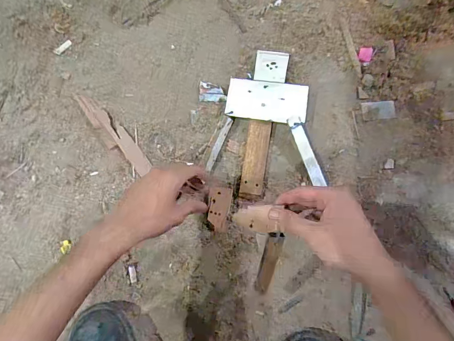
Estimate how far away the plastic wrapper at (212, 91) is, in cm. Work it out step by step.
Endpoints: (198, 96), (226, 96)
Actual size ≈ 4.5 cm
Size in the image = 226 - 198 = 28 px
Focal length ≈ 320 px
Distance = focal length * actual size / size in the image = 320 * 4.5 / 28 = 51.4 cm
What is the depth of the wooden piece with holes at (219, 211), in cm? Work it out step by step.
Endpoints: (221, 186), (215, 231)
Actual size ≈ 7.0 cm
Size in the image = sqrt((221 - 215)^2 + (231 - 186)^2) = 45 px
Distance = focal length * actual size / size in the image = 320 * 7.0 / 45 = 49.8 cm
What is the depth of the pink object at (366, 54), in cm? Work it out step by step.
Endpoints: (357, 54), (373, 54)
Actual size ≈ 2.6 cm
Size in the image = 373 - 357 = 16 px
Distance = focal length * actual size / size in the image = 320 * 2.6 / 16 = 52.0 cm
